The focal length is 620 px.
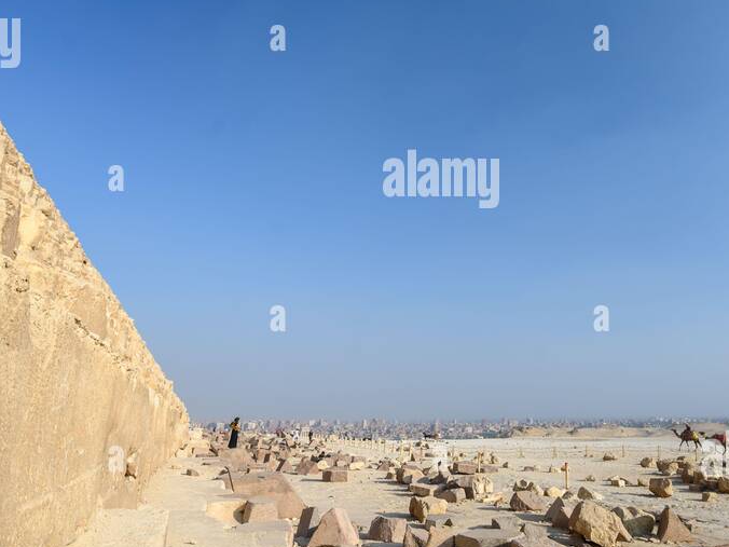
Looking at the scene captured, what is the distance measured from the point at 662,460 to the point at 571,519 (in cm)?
1814

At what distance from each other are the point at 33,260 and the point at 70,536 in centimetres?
223

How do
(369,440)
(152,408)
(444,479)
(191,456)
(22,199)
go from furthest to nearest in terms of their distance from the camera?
(369,440)
(191,456)
(444,479)
(152,408)
(22,199)

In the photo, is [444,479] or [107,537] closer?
[107,537]

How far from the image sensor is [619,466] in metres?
24.8

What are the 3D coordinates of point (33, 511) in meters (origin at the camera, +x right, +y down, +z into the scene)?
(-2.10, 1.53, 4.48)

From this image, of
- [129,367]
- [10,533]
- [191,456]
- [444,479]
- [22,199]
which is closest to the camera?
[10,533]

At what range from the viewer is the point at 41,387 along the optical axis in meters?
4.55

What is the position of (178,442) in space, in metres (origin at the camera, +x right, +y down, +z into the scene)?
(-6.06, 5.64, 22.52)

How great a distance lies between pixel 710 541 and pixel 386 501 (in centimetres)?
753

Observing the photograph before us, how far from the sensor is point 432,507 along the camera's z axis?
13.0 meters

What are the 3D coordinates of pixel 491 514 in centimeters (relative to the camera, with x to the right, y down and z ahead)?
(275, 495, 1303)

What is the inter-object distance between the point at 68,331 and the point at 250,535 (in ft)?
12.4

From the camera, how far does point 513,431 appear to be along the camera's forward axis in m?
70.4

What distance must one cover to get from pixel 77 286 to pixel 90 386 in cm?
119

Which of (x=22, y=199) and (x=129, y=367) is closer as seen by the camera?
(x=22, y=199)

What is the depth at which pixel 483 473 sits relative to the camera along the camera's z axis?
21.1 metres

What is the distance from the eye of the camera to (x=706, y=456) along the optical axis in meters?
25.5

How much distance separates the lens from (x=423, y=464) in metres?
25.9

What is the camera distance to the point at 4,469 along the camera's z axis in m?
3.92

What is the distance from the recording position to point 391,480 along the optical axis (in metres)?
19.4

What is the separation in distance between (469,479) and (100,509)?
1050cm

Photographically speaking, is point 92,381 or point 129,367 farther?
point 129,367
